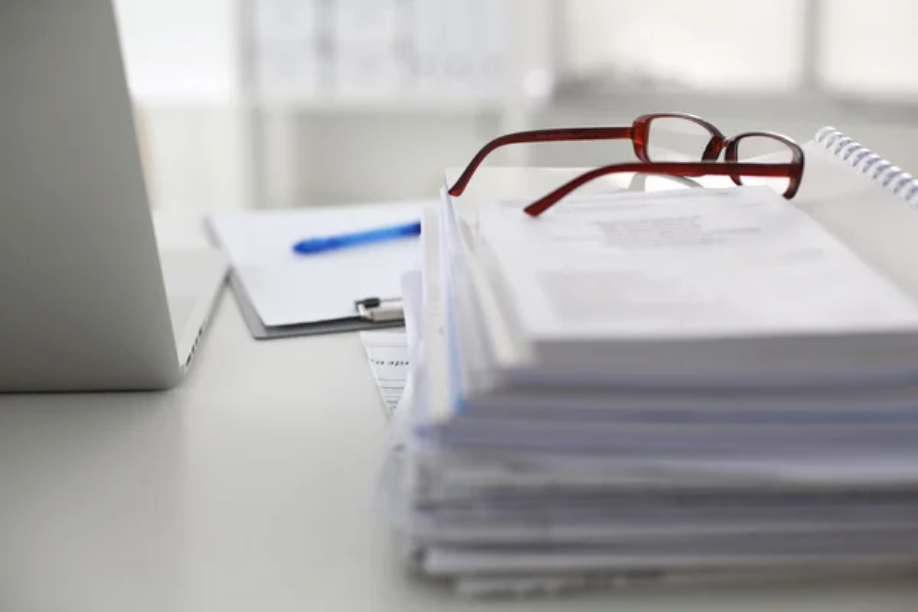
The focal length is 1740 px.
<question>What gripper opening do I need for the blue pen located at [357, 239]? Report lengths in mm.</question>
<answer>around 10 mm</answer>
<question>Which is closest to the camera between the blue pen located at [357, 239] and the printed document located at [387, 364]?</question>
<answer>the printed document</answer>
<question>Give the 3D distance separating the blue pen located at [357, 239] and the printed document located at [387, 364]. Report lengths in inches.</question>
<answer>around 10.6 in</answer>
